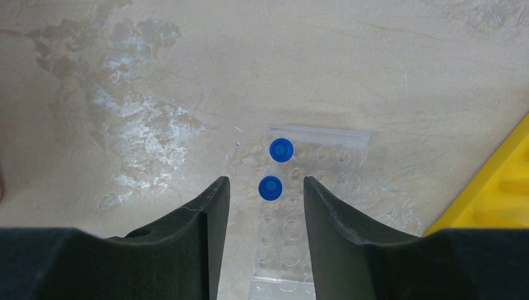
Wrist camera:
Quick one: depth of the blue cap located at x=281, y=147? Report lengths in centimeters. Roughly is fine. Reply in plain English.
From where the picture was taken, the blue cap located at x=281, y=147 is about 15 cm away.

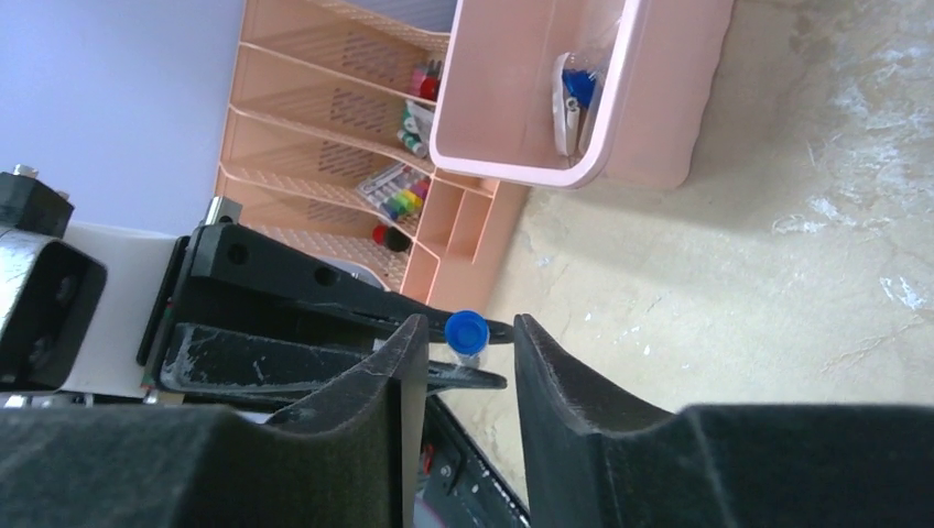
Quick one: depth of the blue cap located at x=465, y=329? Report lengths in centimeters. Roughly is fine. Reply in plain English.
From where the picture was taken, the blue cap located at x=465, y=329 is about 14 cm away.

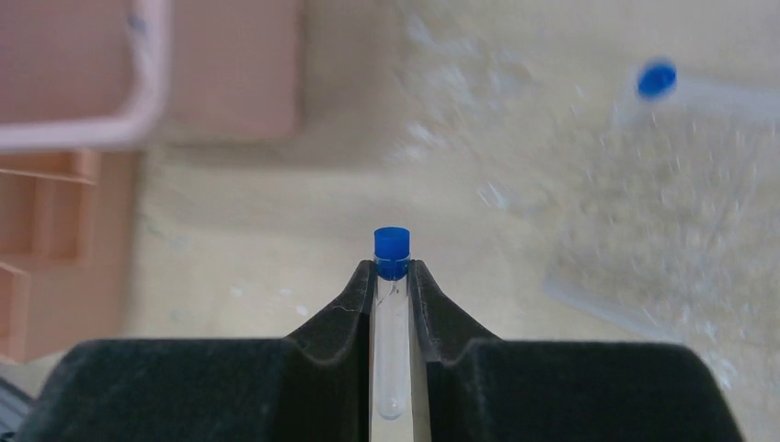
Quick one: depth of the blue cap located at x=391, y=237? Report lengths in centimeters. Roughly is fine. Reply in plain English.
From where the picture was taken, the blue cap located at x=391, y=237 is about 14 cm away.

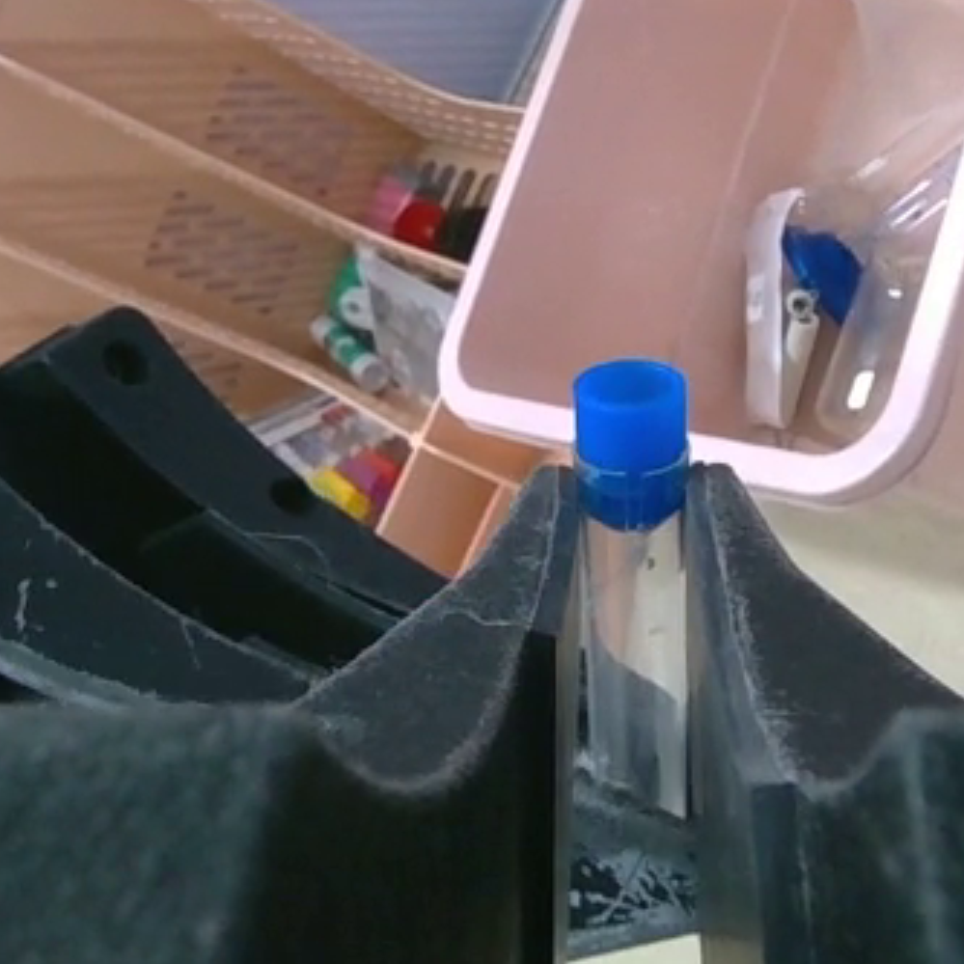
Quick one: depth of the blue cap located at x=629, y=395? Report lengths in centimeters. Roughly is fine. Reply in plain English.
From where the picture was taken, the blue cap located at x=629, y=395 is about 14 cm away.

